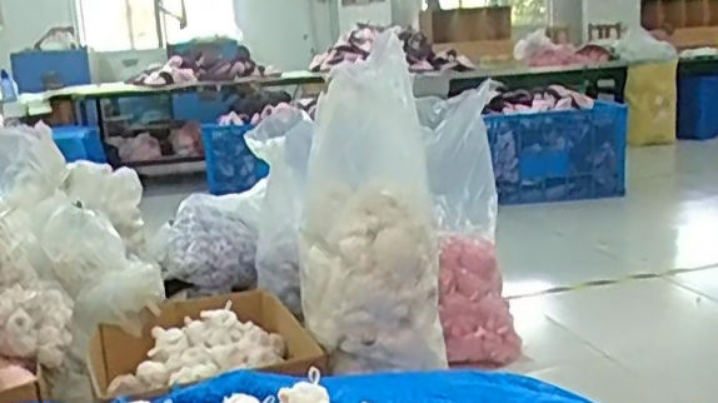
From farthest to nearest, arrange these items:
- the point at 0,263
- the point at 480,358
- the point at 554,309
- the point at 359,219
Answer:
the point at 554,309
the point at 480,358
the point at 0,263
the point at 359,219

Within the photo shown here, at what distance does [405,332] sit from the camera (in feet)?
5.395

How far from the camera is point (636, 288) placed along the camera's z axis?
2731mm

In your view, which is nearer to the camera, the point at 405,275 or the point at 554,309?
the point at 405,275

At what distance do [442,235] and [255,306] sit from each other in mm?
552

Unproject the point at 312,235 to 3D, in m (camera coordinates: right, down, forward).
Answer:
(-0.104, 0.076, 1.689)

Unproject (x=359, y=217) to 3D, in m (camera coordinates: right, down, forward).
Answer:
(0.001, 0.033, 1.583)

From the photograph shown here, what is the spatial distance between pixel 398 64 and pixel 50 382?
105.4 centimetres

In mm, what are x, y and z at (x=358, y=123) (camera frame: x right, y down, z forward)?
(-1, -167, 1622)

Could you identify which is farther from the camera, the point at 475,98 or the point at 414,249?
the point at 475,98

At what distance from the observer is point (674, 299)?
100.15 inches

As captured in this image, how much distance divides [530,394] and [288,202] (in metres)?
1.008

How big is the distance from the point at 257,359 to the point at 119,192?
2.478 feet

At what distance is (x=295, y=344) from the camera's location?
6.288ft

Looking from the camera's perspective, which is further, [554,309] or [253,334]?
[554,309]

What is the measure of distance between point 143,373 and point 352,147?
2.547 ft

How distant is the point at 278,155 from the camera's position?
6.593ft

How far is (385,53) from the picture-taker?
1651 millimetres

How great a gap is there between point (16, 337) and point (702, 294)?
2.110m

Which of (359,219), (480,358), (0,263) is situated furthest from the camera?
(480,358)

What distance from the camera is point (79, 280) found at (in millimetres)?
1911

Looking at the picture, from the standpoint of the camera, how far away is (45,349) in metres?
1.727

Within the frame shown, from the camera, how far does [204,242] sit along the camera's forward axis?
228.0 centimetres
